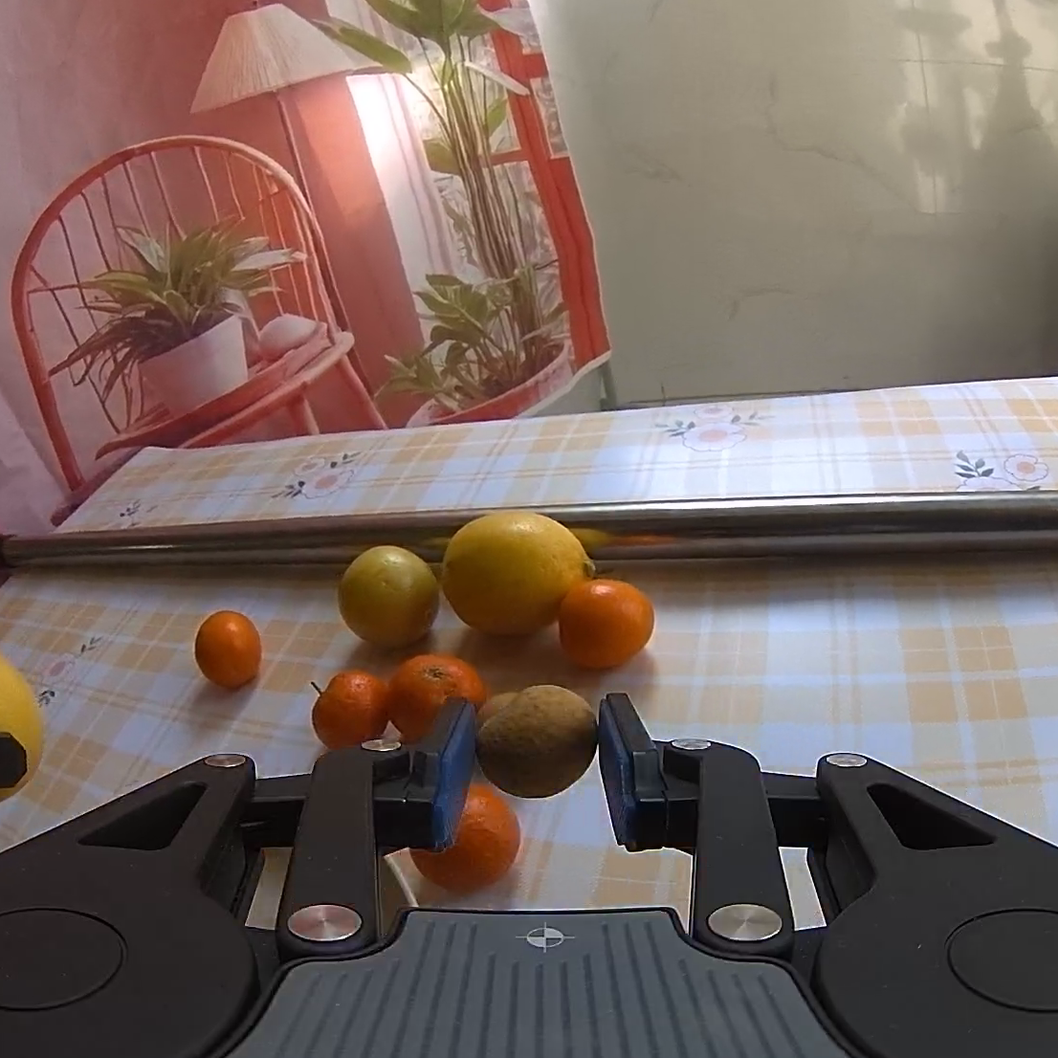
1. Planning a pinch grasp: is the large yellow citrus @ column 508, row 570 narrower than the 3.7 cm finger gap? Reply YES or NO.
NO
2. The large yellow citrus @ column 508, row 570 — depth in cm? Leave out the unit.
29.3
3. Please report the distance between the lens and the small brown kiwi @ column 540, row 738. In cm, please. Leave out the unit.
13.5
